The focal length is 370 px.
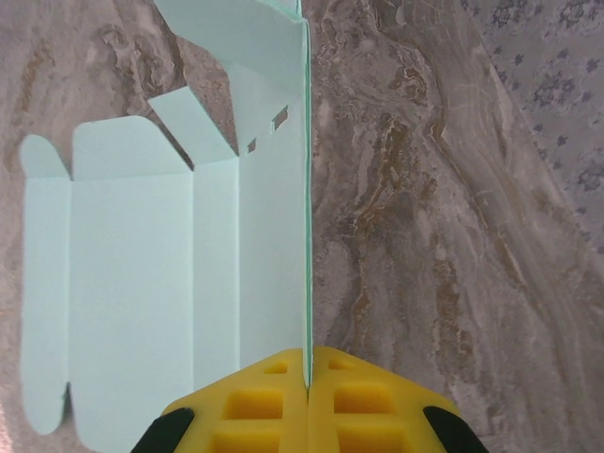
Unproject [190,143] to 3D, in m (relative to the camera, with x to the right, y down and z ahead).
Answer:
(-0.066, -0.049, 0.215)

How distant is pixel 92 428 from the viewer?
25.1 cm

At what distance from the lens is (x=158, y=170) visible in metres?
0.24

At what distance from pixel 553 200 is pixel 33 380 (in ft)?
1.78

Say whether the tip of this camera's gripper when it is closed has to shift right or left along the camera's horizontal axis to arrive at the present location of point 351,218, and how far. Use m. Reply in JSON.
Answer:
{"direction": "right", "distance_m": 0.046}

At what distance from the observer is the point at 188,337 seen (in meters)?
0.23

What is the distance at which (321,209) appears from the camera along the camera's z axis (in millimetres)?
357

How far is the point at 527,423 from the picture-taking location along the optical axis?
0.36m

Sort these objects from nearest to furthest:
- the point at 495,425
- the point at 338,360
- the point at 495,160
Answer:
1. the point at 338,360
2. the point at 495,425
3. the point at 495,160

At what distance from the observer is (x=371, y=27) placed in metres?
0.43

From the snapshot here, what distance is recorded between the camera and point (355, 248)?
1.169 ft

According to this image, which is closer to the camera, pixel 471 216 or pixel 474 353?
pixel 474 353

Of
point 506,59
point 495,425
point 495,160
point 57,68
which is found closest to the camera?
point 57,68

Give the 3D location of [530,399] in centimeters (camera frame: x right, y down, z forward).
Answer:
(22.9, 17.4, 36.7)

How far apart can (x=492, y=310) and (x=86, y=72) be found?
17.90 inches

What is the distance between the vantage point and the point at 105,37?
0.34 metres

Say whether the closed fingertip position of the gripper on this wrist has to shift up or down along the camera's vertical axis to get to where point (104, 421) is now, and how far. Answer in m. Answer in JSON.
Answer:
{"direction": "down", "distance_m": 0.097}

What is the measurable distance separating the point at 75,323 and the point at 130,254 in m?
0.07

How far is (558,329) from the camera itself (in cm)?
39.6

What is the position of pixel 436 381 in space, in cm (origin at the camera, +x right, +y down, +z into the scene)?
(12.5, 14.6, 34.5)

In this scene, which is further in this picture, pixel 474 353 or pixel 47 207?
pixel 474 353

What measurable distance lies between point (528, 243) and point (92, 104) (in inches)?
18.49

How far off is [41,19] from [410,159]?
37.7 cm

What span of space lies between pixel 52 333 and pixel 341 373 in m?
0.27

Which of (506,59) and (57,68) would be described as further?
(506,59)

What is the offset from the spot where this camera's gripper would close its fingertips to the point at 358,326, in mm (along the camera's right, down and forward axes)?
(49, 56, 245)

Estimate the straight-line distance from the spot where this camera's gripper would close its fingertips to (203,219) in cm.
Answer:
14.8
